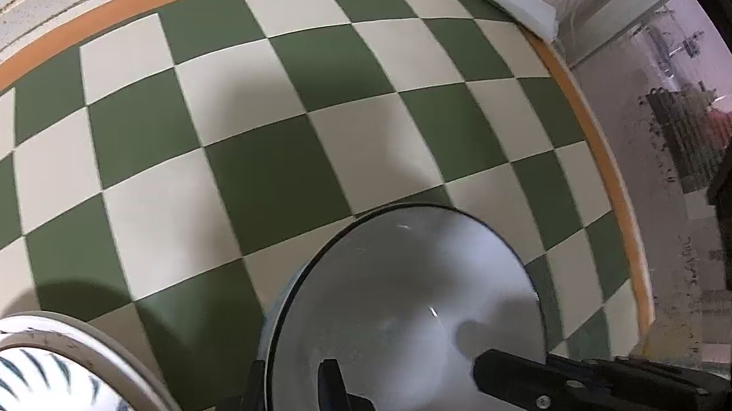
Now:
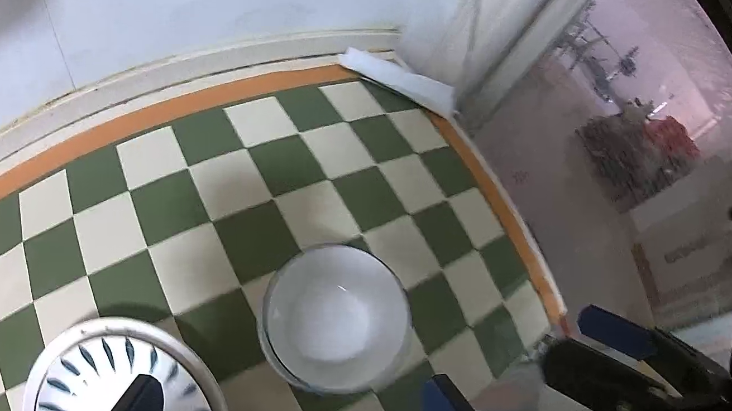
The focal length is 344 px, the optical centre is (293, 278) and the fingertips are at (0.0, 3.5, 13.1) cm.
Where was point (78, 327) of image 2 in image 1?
out of view
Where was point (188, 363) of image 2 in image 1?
[138, 394]
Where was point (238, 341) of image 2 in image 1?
[232, 350]
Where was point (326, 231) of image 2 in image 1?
[391, 170]
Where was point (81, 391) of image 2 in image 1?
[17, 410]
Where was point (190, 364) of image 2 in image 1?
[141, 396]
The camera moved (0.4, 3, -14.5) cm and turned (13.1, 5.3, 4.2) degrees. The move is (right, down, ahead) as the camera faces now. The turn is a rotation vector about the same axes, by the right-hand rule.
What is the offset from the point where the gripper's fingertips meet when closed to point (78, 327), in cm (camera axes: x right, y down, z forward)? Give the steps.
In image 1: out of view, so can't triangulate
Depth by eye ≈ 26.6 cm
Right of the camera ≈ -19.4 cm
Down from the camera ≈ 4.4 cm
From the fingertips = (right, down, depth) - fingertips = (-19.4, 4.4, 26.6) - (0.0, 3.5, 13.1) = (-19.4, 0.9, 13.5) cm
Would closing now pinch that exact spot? no
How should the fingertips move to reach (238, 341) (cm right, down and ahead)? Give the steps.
In image 1: (232, 350)
Lens distortion: small
With the camera's turn undone = (232, 350) rotated by (-13.1, -5.3, -4.2) degrees = (201, 447)
Shift in y = 447 - 341 = 106 px
Pixels from centre = 447 - 278 = 169 px
Depth = (focal length × move down - pixels from centre × move ahead) / shift = (344 × 3 - 169 × (-14.5)) / 106 = (1032 - (-2450.5)) / 106 = 3482.5 / 106 = 32.9 cm
Right of the camera = (x - centre x) × depth / focal length = (238 - 293) × 32.9 / 344 = -5.3 cm
Down from the camera = (y - centre y) × depth / focal length = (341 - 278) × 32.9 / 344 = 6.0 cm
From the fingertips = (right, down, depth) - fingertips = (-5.3, 6.0, 32.9) - (0.0, 3.5, 13.1) = (-5.3, 2.5, 19.8) cm
Would closing now pinch that exact spot? no
